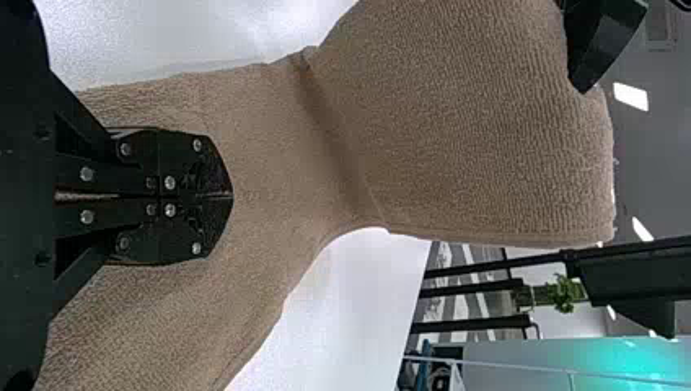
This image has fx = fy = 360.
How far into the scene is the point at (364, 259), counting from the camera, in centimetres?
The depth is 43.2 cm.
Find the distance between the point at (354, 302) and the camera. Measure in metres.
Around 0.389 m.
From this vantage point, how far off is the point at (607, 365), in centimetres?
Somewhere near 198.2 cm.
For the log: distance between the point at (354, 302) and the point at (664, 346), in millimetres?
2518 mm or so.
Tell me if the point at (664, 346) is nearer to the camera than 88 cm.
no
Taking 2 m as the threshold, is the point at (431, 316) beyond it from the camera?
yes
